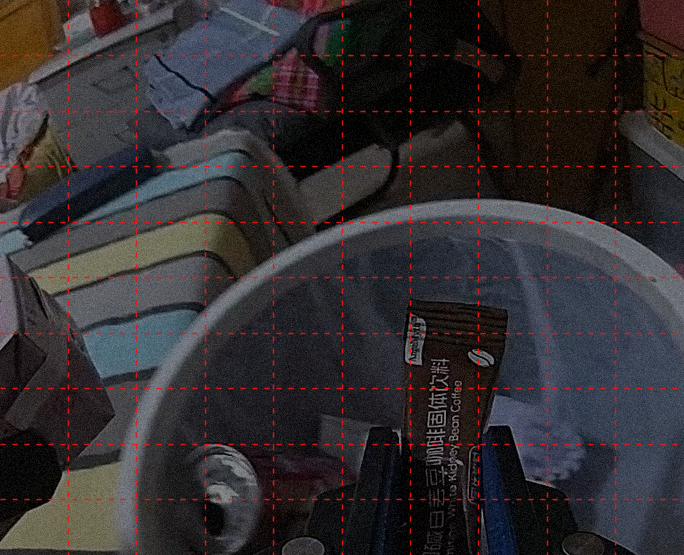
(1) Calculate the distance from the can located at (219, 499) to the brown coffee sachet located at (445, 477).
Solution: 5.2 inches
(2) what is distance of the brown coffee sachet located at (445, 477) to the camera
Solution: 4.3 inches
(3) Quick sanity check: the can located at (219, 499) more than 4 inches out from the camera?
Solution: yep
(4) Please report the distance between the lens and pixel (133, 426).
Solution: 8.7 inches
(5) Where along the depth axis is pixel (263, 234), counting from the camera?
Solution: 16.7 inches
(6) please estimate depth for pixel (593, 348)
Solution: 9.2 inches
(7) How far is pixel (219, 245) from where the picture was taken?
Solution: 14.0 inches
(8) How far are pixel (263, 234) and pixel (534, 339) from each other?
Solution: 9.2 inches
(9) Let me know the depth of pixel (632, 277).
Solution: 7.6 inches
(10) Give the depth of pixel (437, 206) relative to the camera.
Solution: 10.3 inches
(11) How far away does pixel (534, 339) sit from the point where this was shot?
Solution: 10.6 inches
